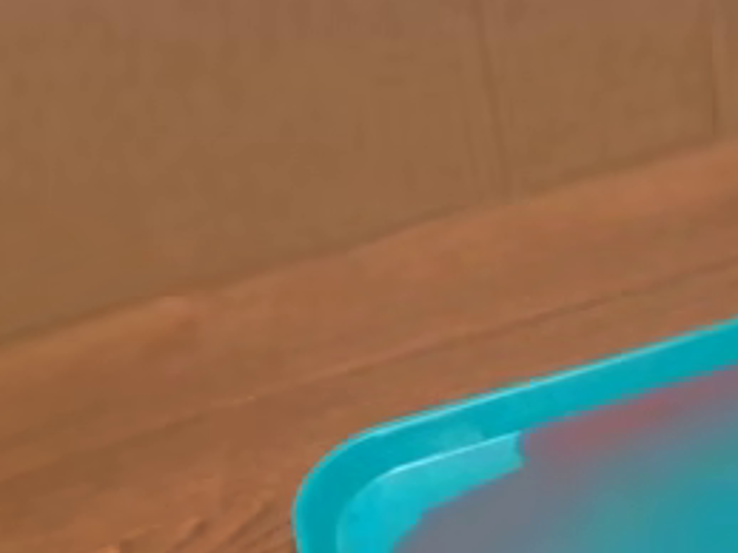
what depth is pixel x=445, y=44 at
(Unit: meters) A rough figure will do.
Around 0.59 meters.
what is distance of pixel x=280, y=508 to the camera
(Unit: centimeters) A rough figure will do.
Around 39 centimeters.
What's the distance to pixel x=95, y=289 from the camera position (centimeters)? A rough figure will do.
Around 61 centimeters.
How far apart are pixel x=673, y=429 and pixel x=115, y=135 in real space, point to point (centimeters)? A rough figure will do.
Around 38 centimeters.
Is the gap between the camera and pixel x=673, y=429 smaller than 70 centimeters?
Yep.
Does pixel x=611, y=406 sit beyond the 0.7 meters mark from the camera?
Nope.
